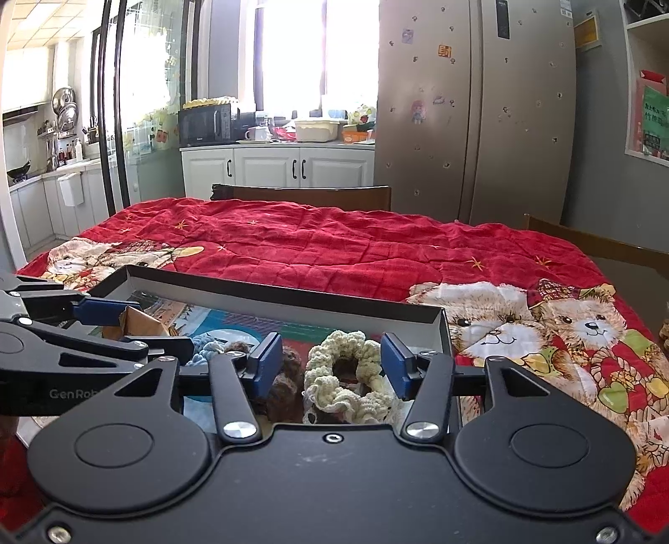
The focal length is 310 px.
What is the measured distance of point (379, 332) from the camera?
9.64 inches

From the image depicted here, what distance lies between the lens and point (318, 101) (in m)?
1.983

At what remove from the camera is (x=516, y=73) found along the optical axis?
95.2 cm

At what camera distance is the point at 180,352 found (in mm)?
160

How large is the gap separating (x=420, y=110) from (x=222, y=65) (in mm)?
1694

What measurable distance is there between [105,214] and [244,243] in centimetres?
244.0

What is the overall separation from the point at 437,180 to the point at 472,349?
3.753 ft

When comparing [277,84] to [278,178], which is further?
[277,84]

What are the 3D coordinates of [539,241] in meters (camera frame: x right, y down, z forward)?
(0.351, -0.038, 0.445)

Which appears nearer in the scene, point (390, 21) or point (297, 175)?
point (390, 21)

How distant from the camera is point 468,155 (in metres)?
1.167

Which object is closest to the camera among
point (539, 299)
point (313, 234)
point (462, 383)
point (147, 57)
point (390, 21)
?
point (462, 383)

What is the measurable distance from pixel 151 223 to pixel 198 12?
2353mm

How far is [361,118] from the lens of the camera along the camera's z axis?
1.718m

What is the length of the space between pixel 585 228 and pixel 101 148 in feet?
8.296

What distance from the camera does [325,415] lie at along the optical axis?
0.159 meters

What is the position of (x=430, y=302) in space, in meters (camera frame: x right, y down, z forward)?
(0.100, 0.040, 0.306)

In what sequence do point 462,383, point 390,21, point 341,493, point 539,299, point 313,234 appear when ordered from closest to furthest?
1. point 341,493
2. point 462,383
3. point 539,299
4. point 313,234
5. point 390,21

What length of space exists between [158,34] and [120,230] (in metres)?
2.043

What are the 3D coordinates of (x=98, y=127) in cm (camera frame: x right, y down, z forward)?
(-136.6, -79.4, 130.6)

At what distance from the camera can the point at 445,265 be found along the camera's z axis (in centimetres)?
37.4

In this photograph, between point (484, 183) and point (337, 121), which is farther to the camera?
point (337, 121)

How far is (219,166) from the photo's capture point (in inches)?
73.42
